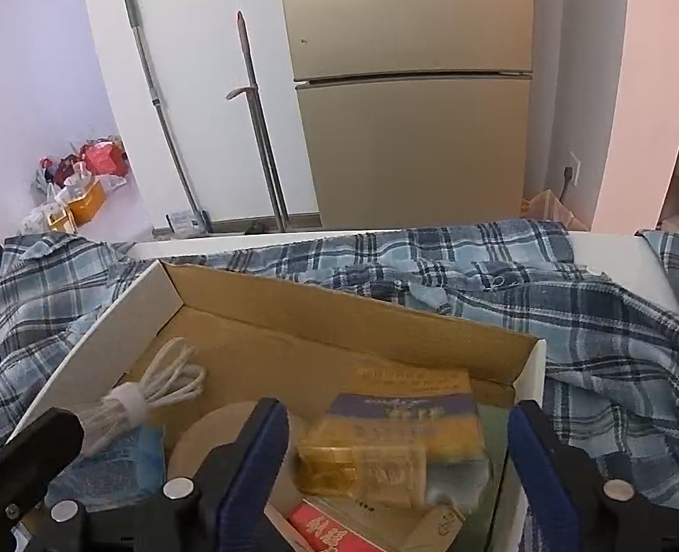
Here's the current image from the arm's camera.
Between the plaid shirt located at x=635, y=333 and point x=473, y=310, the one that comes first in depth is the plaid shirt located at x=635, y=333.
From the lens, point x=136, y=53 is about 1296 millimetres away.
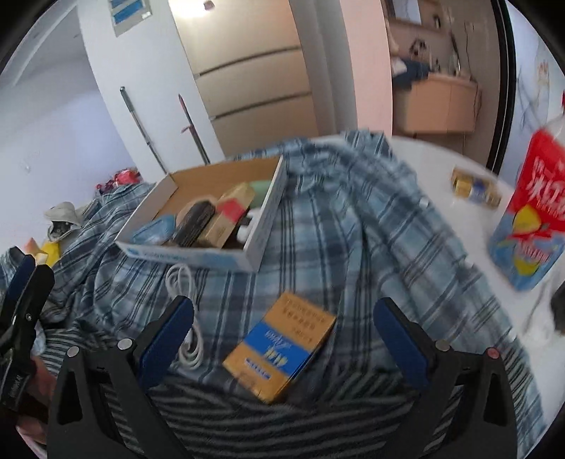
Between point x=173, y=74 and the orange-blue packet located at x=283, y=339, the one that comes first in depth is the orange-blue packet located at x=283, y=339.
From the lens, point x=334, y=128 is about 1511 millimetres away.
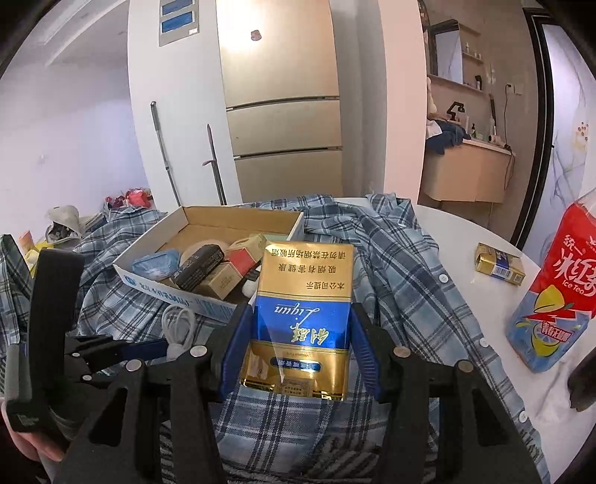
Between point x=310, y=157 and the gold-and-blue cigarette pack located at x=304, y=319, the one that comes first in depth is the gold-and-blue cigarette pack located at x=304, y=319.
From the lens, point x=366, y=263 is about 269 millimetres away.
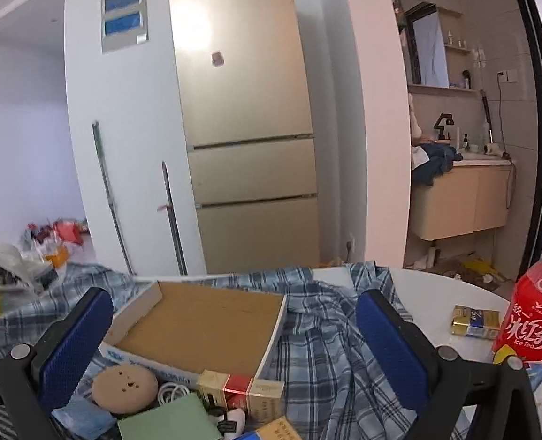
Between the blue soft pack located at x=82, y=417 and the cardboard box located at x=205, y=325, the one that comes first in depth is the blue soft pack.
From the lens, point x=118, y=16 is about 1285 millimetres away.
